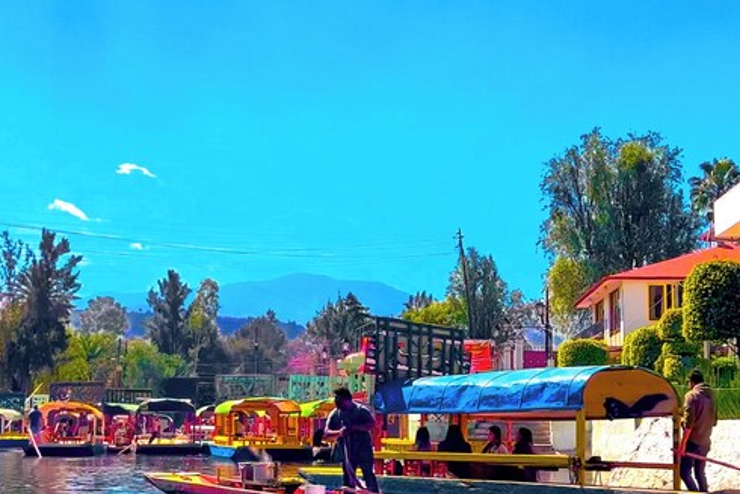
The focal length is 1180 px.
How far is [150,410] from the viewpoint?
72550 millimetres

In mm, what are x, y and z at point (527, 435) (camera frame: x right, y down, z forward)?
(3218, 3849, 23754)

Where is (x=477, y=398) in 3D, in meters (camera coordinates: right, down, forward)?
(2.14, 3.00, 23.17)

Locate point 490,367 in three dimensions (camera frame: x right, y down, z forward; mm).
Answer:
(5447, 5482, 52997)

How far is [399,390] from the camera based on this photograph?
83.1 ft

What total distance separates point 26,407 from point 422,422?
58204mm

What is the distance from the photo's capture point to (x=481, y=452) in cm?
2522

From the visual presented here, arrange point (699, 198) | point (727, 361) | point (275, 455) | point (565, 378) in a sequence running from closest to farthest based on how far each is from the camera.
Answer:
point (565, 378)
point (727, 361)
point (275, 455)
point (699, 198)

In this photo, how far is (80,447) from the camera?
56148 mm

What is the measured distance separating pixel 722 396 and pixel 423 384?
8867mm

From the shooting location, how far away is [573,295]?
61.2 metres

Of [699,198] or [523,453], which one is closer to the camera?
[523,453]

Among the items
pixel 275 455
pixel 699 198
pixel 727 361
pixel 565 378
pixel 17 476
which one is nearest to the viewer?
pixel 565 378

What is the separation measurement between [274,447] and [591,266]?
21.1m

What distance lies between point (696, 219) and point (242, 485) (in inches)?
1762

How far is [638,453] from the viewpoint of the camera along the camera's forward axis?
31644mm

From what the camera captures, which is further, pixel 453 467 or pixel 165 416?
pixel 165 416

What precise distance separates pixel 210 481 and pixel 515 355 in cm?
3650

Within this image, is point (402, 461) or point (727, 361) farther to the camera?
point (727, 361)

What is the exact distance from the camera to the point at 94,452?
187 ft

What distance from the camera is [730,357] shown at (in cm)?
3508

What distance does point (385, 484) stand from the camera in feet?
78.8

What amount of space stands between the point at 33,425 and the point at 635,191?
34.6 metres
